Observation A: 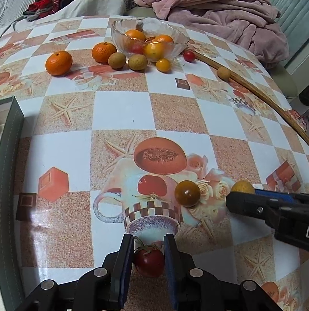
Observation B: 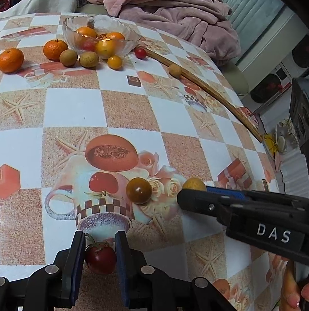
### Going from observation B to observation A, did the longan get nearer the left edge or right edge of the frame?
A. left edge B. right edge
B.

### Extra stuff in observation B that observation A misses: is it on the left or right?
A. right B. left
A.

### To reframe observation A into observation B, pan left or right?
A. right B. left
A.

